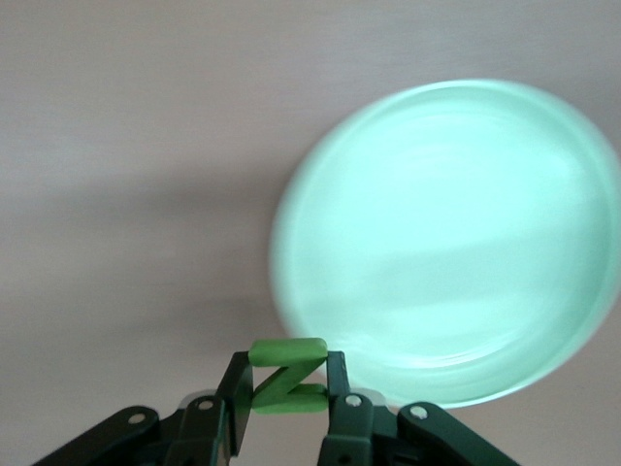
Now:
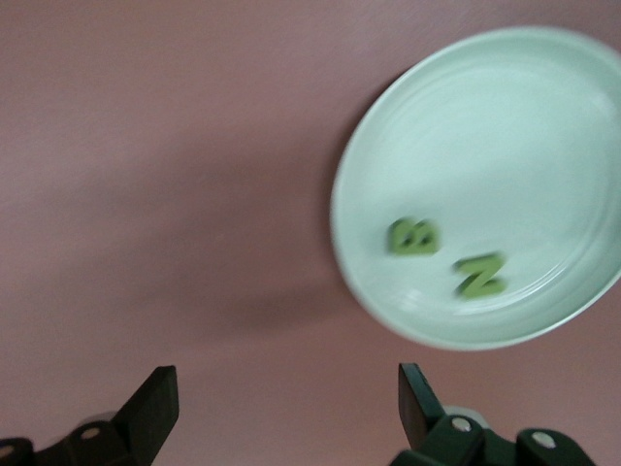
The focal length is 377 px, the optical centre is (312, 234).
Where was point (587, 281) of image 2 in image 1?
[540, 347]
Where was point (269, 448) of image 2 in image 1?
out of view
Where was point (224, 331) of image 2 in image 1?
[155, 351]
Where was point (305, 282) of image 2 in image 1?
[248, 309]
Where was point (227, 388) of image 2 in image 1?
hidden
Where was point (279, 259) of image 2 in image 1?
[224, 282]
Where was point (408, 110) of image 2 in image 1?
[373, 146]
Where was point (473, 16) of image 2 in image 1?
[448, 63]
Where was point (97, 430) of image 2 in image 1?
on the gripper
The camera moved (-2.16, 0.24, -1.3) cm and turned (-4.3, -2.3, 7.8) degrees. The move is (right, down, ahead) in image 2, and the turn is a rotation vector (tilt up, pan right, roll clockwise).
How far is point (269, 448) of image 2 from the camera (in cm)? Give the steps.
In image 1: out of view, so can't triangulate
Estimated depth ~ 32.4 cm
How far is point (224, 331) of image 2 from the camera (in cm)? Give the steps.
In image 1: (155, 351)
Lens distortion: small
With the camera's turn undone = (155, 351) rotated by (4.3, 2.3, -7.8) degrees = (190, 338)
Shift in x = 190 - 224 = -34 px
Pixels from centre = 190 - 312 = -122 px
Depth = (focal length * move right - pixels from centre * move ahead) / shift = (377 * (-2.16) - (-122) * (-1.3)) / (-34) = (-814.32 - 158.6) / (-34) = -972.92 / (-34) = 28.6 cm
